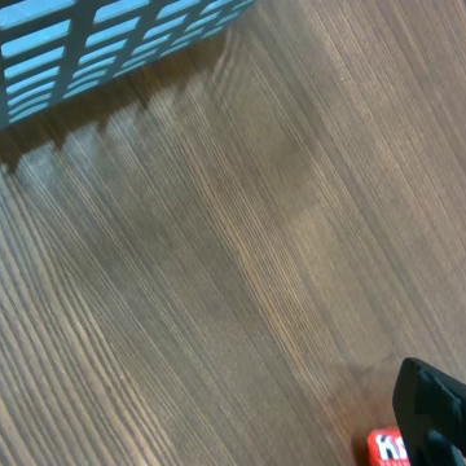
distance from fingertips to the red snack packet ... 13.7 inches.
